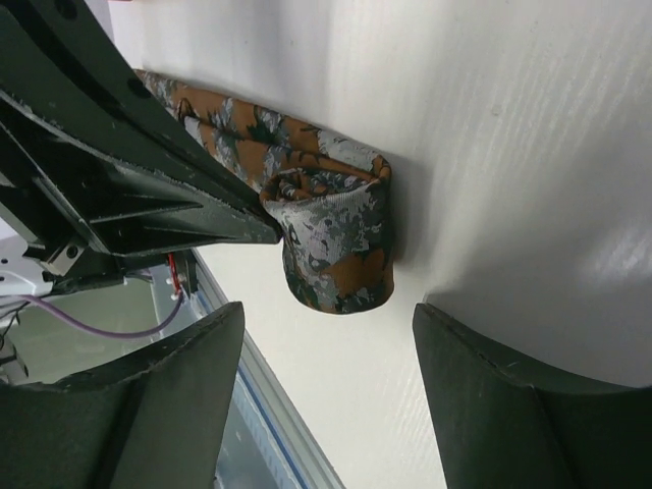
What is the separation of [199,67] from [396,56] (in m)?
0.225

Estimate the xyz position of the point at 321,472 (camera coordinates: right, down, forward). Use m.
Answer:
(-0.002, 0.177, 0.315)

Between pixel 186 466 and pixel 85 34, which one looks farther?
pixel 85 34

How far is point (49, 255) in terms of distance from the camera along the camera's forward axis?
18.5cm

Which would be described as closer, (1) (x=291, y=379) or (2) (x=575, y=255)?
(2) (x=575, y=255)

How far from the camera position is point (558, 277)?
0.121m

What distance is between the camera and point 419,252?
0.552 ft

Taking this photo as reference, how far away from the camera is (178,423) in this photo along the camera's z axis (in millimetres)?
88

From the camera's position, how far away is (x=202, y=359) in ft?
0.331

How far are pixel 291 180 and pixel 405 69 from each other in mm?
64

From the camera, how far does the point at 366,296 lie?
6.51 inches

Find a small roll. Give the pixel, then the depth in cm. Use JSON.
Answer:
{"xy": [336, 239], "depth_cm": 15.5}

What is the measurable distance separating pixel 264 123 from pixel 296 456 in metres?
0.281

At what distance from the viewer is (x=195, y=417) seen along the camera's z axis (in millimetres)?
97

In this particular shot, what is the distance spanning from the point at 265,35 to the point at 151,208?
0.118 m

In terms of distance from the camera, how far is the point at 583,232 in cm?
11.1

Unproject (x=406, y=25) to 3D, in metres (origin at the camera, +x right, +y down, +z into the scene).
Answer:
(0.030, -0.079, 0.142)

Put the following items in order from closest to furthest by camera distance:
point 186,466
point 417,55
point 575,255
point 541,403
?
point 541,403 → point 186,466 → point 575,255 → point 417,55
